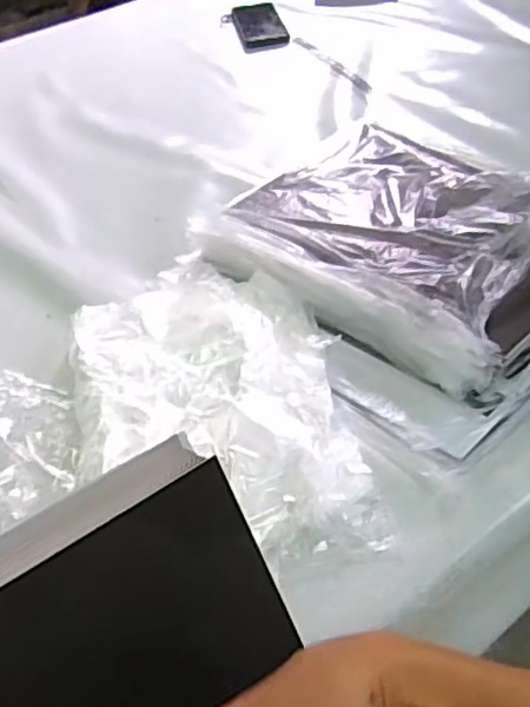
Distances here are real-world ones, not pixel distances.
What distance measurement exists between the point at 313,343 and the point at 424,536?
0.706 feet

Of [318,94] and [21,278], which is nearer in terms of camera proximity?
[21,278]

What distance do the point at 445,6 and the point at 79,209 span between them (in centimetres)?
82.5

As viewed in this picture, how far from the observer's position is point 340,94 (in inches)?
47.85

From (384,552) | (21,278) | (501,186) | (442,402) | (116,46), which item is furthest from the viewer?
(116,46)

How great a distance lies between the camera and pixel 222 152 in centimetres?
102.7

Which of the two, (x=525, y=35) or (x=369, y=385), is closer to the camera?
(x=369, y=385)

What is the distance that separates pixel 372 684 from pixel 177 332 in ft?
1.496

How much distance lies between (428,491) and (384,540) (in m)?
0.056

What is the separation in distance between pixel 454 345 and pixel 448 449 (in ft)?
0.298

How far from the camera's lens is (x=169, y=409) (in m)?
0.641

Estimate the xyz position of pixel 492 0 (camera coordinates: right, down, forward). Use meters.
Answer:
(0.421, -0.649, 1.323)

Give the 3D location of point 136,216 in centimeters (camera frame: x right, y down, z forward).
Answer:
(-16.1, -17.3, 93.2)

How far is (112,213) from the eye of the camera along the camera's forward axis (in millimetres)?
947

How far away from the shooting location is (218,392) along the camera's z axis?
2.107ft

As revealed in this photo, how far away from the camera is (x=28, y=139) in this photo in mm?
1141

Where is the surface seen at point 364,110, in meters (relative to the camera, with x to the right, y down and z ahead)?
(0.143, -0.346, 1.033)

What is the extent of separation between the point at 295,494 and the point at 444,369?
175 millimetres

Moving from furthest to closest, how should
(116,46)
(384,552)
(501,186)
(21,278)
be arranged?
(116,46) > (21,278) > (501,186) > (384,552)

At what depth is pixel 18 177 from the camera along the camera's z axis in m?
1.067

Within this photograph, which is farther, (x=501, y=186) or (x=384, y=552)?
(x=501, y=186)

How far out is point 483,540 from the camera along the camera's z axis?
21.65 inches

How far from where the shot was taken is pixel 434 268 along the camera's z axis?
0.701m
